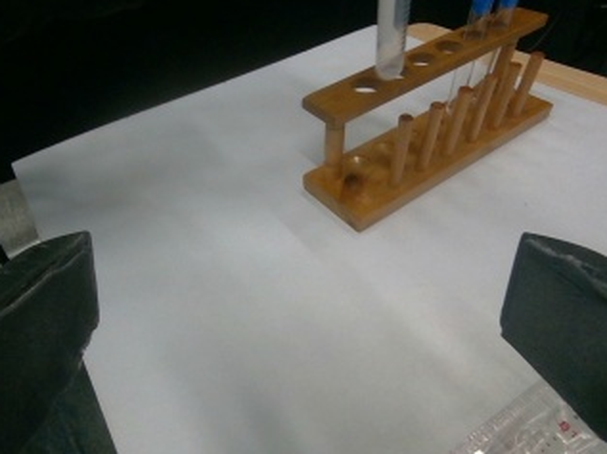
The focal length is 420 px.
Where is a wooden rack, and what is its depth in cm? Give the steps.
Position in the image: (370, 179)
Edge pixels: (304, 176), (537, 72)
Size in the image = √((537 - 304)² + (176 - 72)²) = 255 px
Real size ≈ 20.7 cm
Distance from the camera = focal length · real size / size in the image = 420 · 20.7 / 255 = 34.1 cm
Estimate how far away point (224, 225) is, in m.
0.330
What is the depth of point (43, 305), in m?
0.068
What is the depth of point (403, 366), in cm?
23.5
